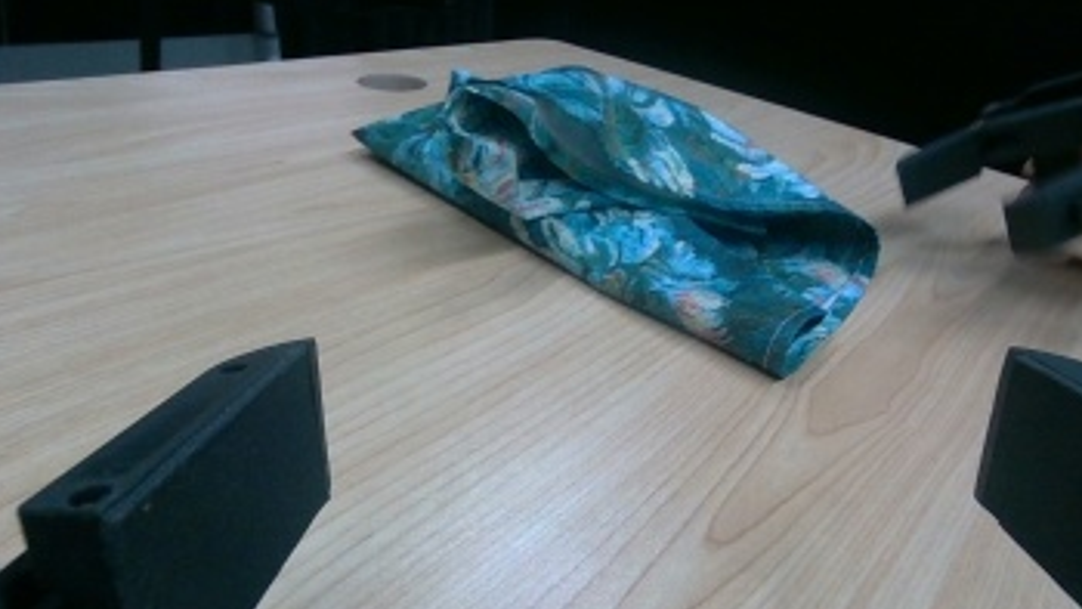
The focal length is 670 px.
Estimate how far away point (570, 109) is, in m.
0.266
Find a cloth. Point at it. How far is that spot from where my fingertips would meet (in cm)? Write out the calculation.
Where the fingertips would meet: at (638, 354), depth ≈ 11.4 cm
Cloth: at (610, 177), depth ≈ 28.0 cm
Forward = object depth − fingertip depth = 28.0 − 11.4 = 16.6 cm
Right of the fingertips ≈ 0.3 cm
Down from the fingertips ≈ -6.2 cm
Straight-line distance = √(forward² + right² + down²) = √(16.6² + 0.3² + (-6.2)²) = 17.7 cm
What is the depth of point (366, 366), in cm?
20.9
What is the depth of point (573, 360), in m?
0.223
